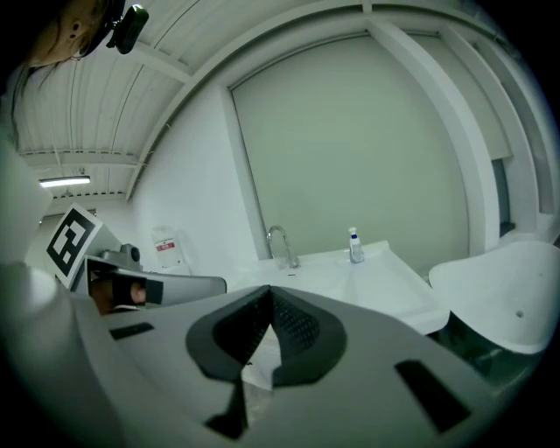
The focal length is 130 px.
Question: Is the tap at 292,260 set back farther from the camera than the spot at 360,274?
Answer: Yes.

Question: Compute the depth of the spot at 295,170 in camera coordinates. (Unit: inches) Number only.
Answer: 32.2

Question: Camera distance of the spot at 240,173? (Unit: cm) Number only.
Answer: 86.3

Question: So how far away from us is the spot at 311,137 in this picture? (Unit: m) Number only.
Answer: 0.744

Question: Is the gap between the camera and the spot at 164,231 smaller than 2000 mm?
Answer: Yes.

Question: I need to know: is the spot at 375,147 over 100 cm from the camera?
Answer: No.

